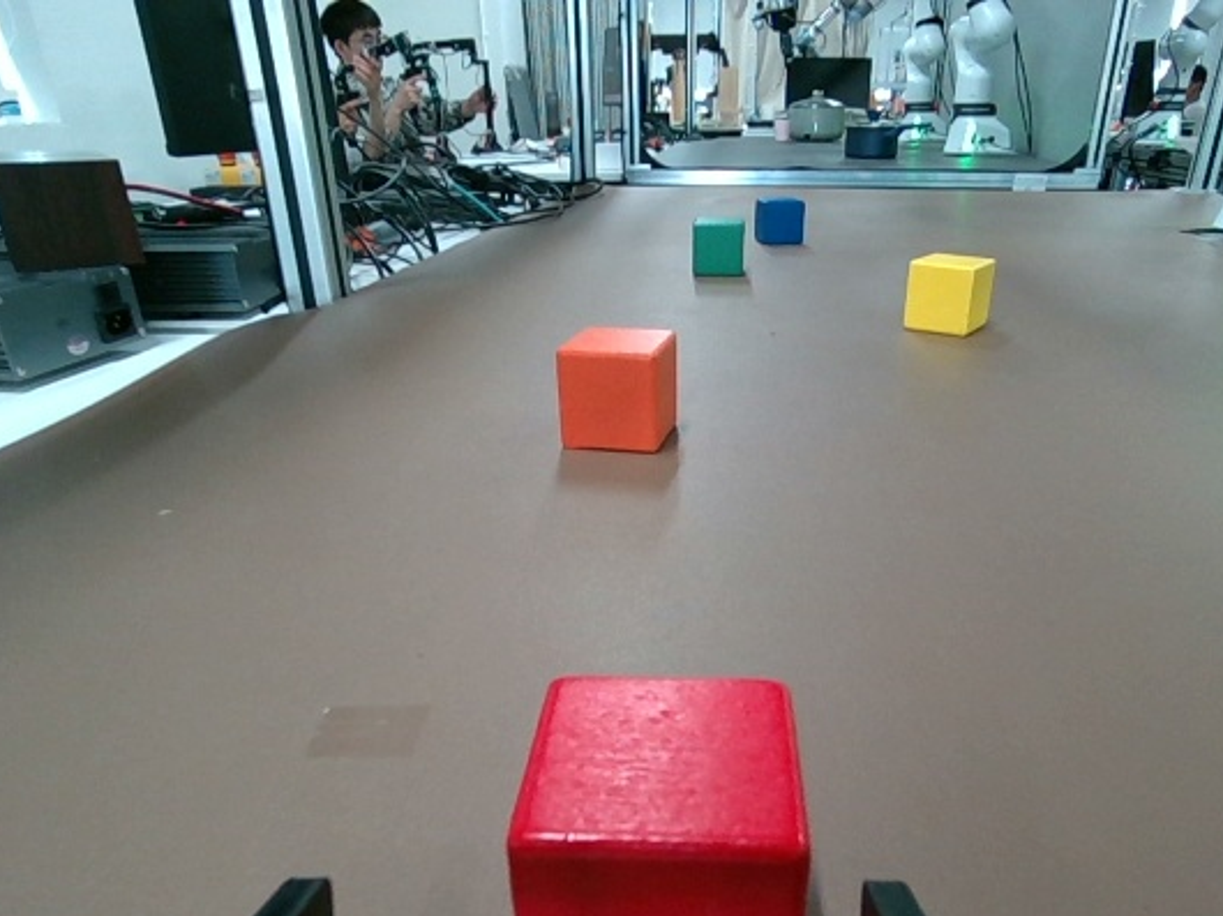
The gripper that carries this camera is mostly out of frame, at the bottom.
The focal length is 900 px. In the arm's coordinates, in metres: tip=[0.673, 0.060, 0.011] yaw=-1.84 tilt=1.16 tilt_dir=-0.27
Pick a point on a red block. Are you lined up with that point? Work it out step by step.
Red block: pixel (661, 857)
Spot straight below the gripper: (599, 901)
Offset right in the picture: about 0.012 m
Offset up in the picture: about -0.012 m (measured parallel to the ground, though from here the point appears above the landing spot)
Picture right, in the arm's axes = (cos(yaw), sin(yaw)) = (cos(-1.84), sin(-1.84)) = (-0.266, -0.964)
Picture up, in the arm's axes = (-sin(yaw), cos(yaw)) = (0.964, -0.266)
Move = offset right * picture right + offset up * picture up = 0.012 * (-0.266, -0.964) + (-0.012) * (0.964, -0.266) = (-0.015, -0.008) m
Goal = tip + move = (0.673, 0.060) + (-0.015, -0.008) = (0.658, 0.052) m
Distance to move = sqrt((-0.015)^2 + (-0.008)^2) = 0.017 m
Lined up (within 0.02 m)? 0.017 < 0.02, so yes
